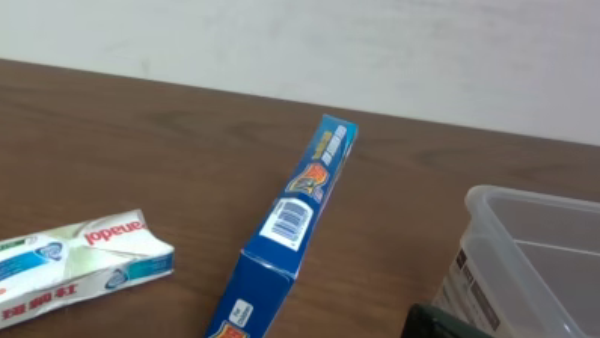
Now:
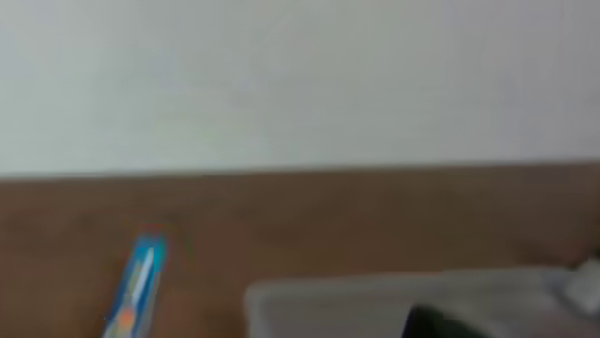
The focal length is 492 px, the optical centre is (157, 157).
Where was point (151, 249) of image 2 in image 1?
[342, 126]
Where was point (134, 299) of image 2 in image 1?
[326, 160]
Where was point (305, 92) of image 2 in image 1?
[526, 27]
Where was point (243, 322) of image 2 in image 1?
[427, 258]
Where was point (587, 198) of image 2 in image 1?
out of view
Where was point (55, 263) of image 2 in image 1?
[203, 158]
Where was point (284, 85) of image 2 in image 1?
[500, 13]
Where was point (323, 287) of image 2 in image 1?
[579, 205]
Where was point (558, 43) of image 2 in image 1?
out of view
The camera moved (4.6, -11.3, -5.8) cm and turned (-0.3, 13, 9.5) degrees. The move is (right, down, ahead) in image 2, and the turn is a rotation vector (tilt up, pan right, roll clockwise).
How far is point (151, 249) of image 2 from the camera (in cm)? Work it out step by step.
In image 1: (342, 126)
Lens distortion: small
With the camera's turn undone = (342, 126) rotated by (0.3, -13, -9.5) degrees = (216, 106)
Shift in y = 106 - 249 = -143 px
Pixels from centre = 106 - 157 = -51 px
Depth = (focal length × move down - pixels from centre × move ahead) / shift = (492 × (-11.3) - (-51) × (-5.8)) / (-143) = (-5559.6 - 295.8) / (-143) = -5855.4 / (-143) = 40.9 cm
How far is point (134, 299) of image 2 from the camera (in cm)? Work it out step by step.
In image 1: (326, 160)
Lens distortion: small
With the camera's turn undone = (326, 160) rotated by (0.3, -13, -9.5) degrees = (207, 140)
Shift in y = 140 - 299 = -159 px
Pixels from centre = 140 - 157 = -17 px
Depth = (focal length × move down - pixels from centre × move ahead) / shift = (492 × (-11.3) - (-17) × (-5.8)) / (-159) = (-5559.6 - 98.6) / (-159) = -5658.2 / (-159) = 35.6 cm
